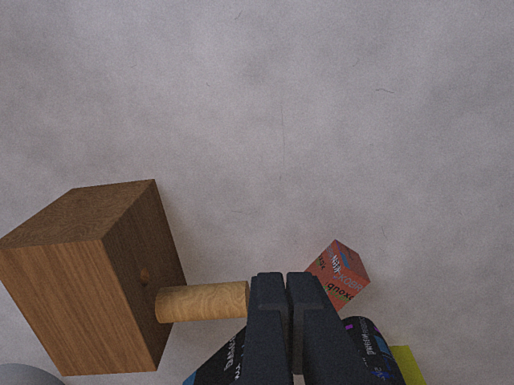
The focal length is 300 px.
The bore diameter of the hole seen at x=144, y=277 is 1.3 centimeters.
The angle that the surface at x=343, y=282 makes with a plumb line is 90 deg.
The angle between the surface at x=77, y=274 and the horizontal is 0 deg.
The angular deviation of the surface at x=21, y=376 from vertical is 34 deg.
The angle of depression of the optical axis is 65 deg.
